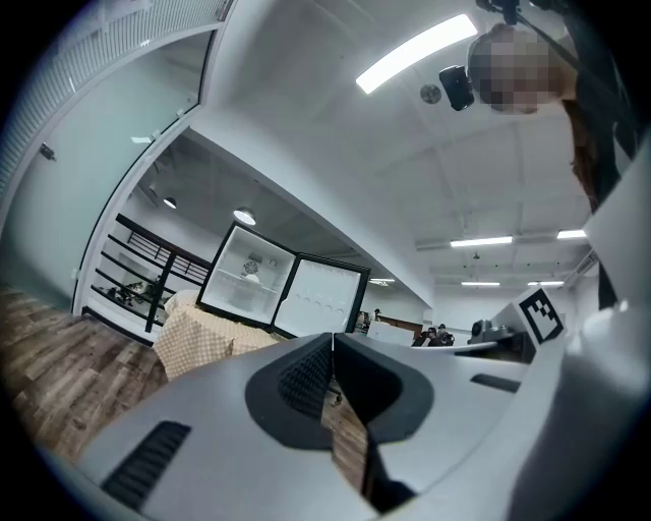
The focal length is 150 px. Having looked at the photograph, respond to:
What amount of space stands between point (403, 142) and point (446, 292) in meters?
5.80

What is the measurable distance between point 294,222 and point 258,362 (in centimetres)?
416.3

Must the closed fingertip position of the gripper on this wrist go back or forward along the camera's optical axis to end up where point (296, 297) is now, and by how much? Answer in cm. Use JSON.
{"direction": "forward", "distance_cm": 67.7}

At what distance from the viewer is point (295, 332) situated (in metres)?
0.70

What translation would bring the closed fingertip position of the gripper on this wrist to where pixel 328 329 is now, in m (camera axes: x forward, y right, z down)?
(0.580, -0.011, 0.273)

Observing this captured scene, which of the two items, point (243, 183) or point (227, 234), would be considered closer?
point (227, 234)

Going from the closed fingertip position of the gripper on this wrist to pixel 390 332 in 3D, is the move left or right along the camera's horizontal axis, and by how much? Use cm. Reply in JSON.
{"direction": "right", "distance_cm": 78.7}

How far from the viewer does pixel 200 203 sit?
3.23m

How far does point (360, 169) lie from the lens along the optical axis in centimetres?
274.6

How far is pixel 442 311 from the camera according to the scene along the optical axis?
512.1cm

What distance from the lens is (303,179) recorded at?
1996mm

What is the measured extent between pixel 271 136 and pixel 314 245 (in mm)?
3261

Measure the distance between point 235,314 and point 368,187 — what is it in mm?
3104

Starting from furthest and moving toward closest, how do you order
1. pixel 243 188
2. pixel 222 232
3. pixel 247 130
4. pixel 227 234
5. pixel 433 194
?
1. pixel 222 232
2. pixel 243 188
3. pixel 433 194
4. pixel 247 130
5. pixel 227 234

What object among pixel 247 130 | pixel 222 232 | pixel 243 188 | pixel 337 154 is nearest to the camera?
pixel 247 130

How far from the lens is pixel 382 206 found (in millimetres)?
3198

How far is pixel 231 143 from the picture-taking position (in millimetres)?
1356

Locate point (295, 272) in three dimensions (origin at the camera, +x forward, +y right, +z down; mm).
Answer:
(830, -182, 66)

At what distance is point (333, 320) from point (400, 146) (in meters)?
2.98

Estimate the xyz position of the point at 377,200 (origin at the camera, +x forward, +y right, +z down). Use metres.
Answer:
(3.091, 1.052, -1.272)

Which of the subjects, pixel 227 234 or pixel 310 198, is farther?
pixel 310 198

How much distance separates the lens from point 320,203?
7.125ft

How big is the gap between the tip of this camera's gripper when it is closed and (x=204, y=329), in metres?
0.65

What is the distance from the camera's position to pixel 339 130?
2241mm

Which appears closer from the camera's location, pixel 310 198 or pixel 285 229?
pixel 310 198

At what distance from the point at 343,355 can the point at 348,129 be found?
3.15 metres

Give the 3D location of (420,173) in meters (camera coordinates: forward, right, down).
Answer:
(2.493, 1.780, -1.685)
